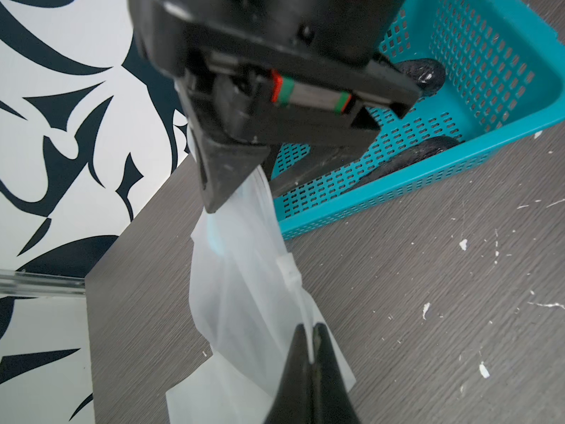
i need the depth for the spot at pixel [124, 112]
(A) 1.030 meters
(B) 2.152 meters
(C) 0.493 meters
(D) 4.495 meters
(C)
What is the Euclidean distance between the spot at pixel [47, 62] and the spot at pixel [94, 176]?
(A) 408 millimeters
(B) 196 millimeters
(B)
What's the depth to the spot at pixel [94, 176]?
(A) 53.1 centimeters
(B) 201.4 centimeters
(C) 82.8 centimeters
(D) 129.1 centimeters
(A)
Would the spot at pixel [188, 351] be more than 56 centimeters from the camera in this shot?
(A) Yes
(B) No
(B)
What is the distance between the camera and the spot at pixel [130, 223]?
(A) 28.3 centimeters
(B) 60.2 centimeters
(B)
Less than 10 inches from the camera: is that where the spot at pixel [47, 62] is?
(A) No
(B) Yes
(A)
